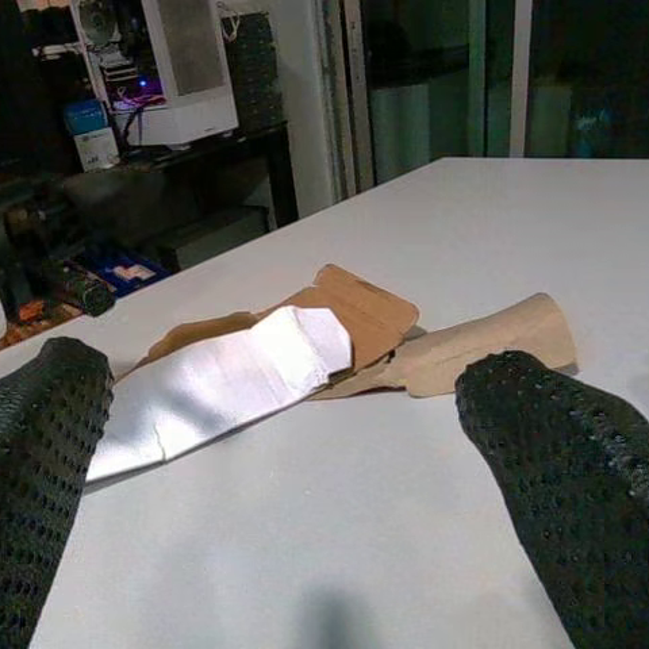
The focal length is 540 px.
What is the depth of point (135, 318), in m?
0.45
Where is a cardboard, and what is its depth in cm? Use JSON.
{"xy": [427, 364], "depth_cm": 28.9}
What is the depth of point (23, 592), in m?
0.07
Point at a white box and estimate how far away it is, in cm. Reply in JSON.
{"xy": [98, 145], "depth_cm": 126.0}
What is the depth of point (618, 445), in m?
0.07
